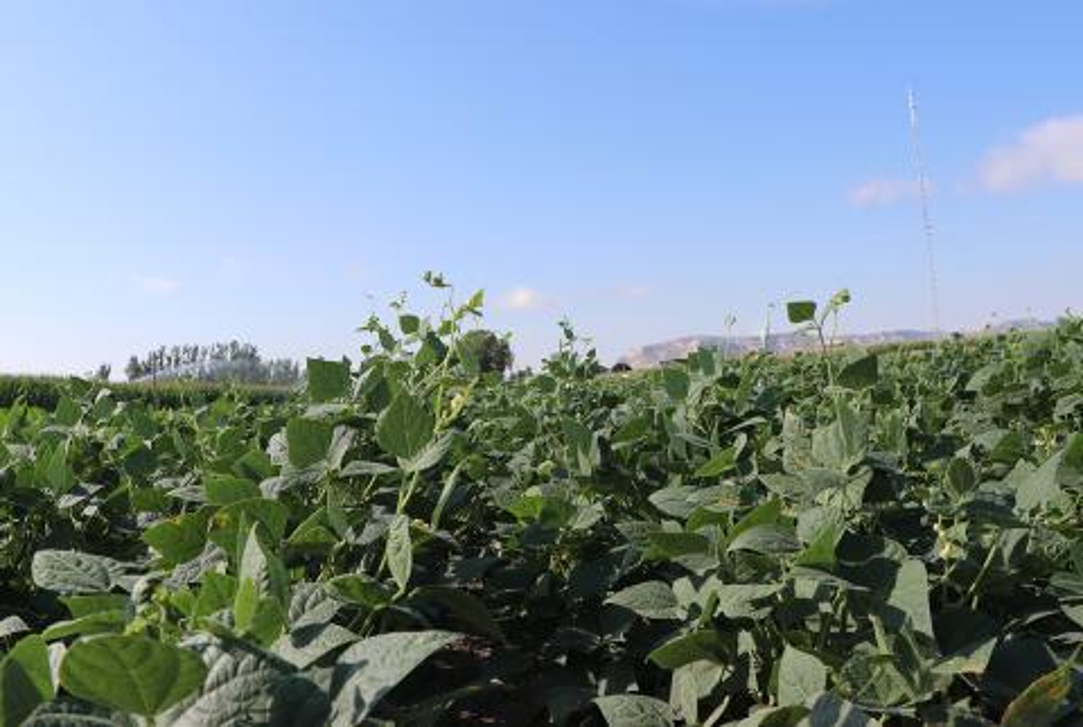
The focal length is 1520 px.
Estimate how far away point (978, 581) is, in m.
1.130
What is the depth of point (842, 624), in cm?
112.3
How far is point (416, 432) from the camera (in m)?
1.133
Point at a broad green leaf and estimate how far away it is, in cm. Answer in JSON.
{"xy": [131, 673], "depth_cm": 97.6}
